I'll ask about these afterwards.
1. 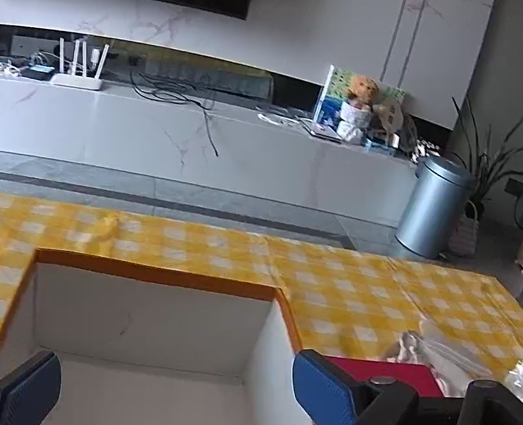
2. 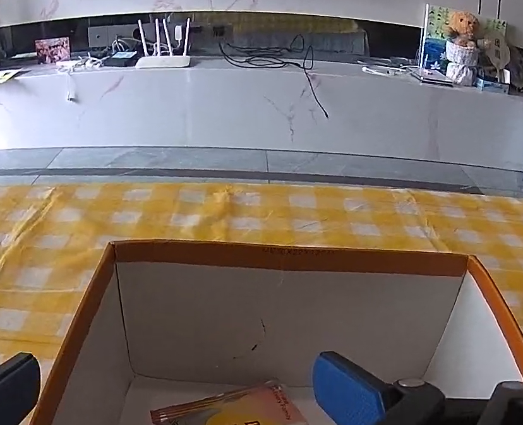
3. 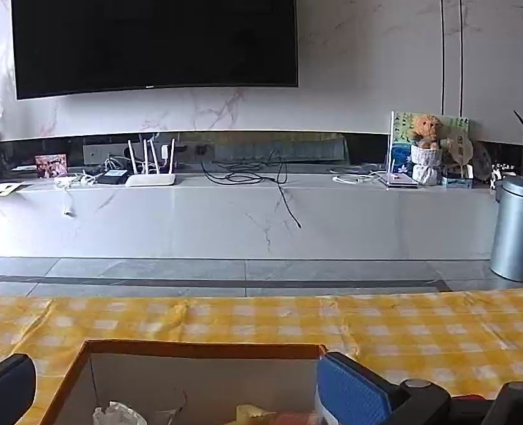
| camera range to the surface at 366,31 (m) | 1.90 |
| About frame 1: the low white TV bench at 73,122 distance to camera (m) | 1.67 |
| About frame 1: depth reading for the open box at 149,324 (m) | 0.39 |
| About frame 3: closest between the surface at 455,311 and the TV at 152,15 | surface at 455,311 |
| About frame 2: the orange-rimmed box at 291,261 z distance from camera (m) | 0.26 |
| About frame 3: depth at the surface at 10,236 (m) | 1.81 |
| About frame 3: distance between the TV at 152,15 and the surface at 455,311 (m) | 1.59 |
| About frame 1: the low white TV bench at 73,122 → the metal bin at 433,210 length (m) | 1.48 |
